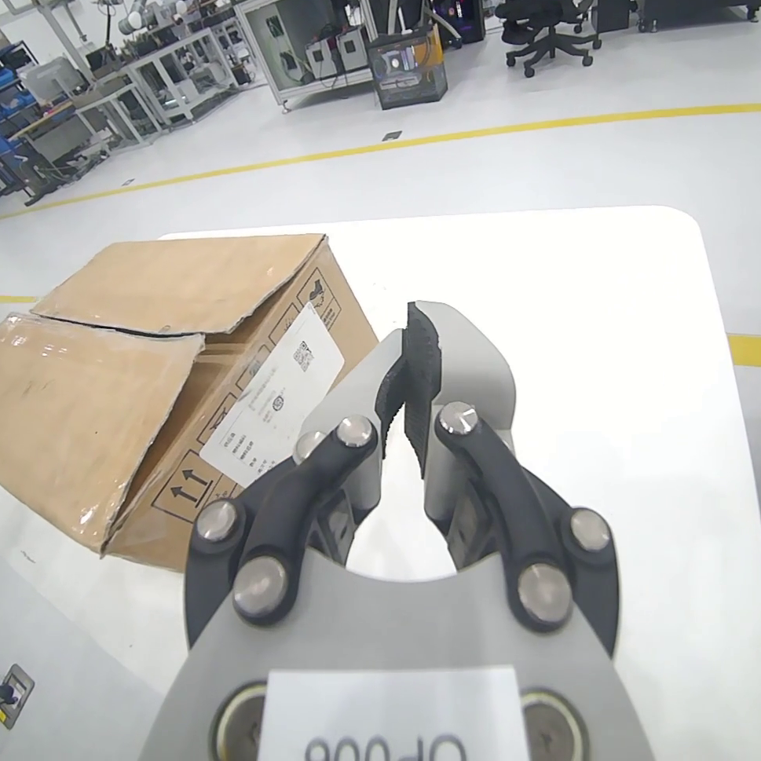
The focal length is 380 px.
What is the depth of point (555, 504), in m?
0.075
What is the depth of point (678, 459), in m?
0.270
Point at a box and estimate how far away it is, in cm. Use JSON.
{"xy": [92, 402], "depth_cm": 23.1}
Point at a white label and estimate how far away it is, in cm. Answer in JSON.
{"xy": [259, 431], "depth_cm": 25.2}
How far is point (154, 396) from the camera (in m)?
0.217
